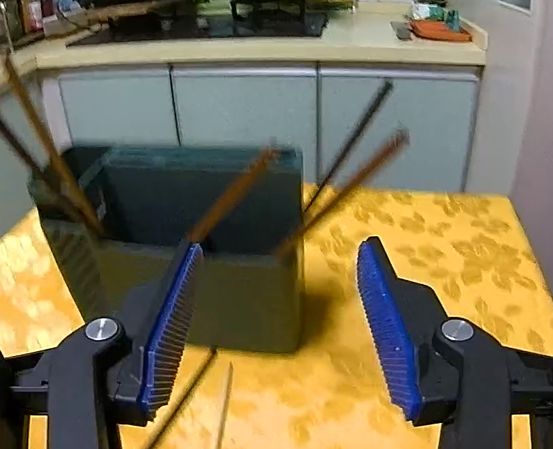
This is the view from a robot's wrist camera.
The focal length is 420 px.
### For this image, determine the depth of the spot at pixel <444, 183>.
~1021 mm.

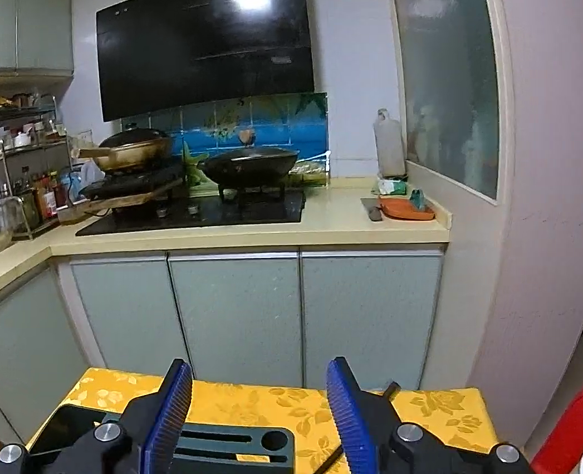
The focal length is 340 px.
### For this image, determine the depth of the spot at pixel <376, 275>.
~872 mm.

